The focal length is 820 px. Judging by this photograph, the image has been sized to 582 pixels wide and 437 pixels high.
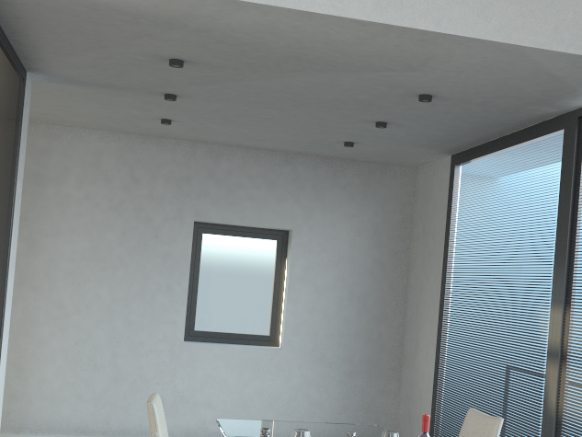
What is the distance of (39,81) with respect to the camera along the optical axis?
18.2 feet

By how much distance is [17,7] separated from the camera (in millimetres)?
3991

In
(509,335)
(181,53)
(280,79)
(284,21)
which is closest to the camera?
(284,21)

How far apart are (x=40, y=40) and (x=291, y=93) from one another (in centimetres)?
151

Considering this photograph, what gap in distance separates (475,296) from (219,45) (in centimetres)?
294

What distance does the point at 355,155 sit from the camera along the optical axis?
739cm

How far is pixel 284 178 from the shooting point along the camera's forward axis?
7.54 metres

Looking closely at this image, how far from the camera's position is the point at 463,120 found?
553 cm

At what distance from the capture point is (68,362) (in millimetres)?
7100

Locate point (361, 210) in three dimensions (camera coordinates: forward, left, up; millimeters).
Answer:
(7659, -667, 76)

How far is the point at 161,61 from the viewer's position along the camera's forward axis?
472 cm

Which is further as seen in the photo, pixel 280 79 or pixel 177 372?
pixel 177 372

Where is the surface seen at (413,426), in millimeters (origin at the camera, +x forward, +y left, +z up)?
(7111, -1086, -1846)

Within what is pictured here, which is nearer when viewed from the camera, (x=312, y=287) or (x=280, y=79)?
(x=280, y=79)

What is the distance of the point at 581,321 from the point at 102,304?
422 centimetres

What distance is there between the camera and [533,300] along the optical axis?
5.19 meters

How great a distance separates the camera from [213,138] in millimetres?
7147

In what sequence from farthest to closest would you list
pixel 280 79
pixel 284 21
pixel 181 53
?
pixel 280 79 → pixel 181 53 → pixel 284 21

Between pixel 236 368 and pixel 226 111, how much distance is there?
254 centimetres

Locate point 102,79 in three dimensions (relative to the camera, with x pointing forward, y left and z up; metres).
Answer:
(5.31, 1.19, 0.88)

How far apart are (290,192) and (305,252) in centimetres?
57

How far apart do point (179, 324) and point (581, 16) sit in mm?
4573
